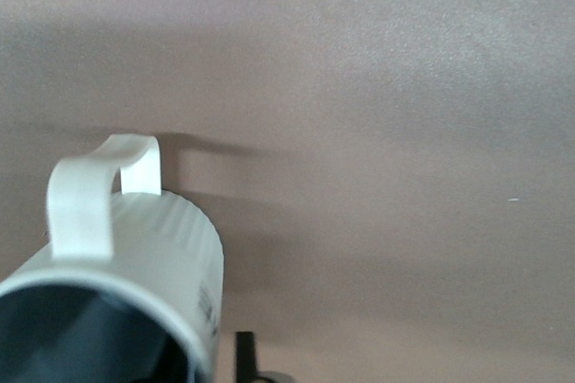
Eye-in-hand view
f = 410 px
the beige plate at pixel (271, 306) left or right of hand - beige plate not visible
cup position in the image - (139, 265)
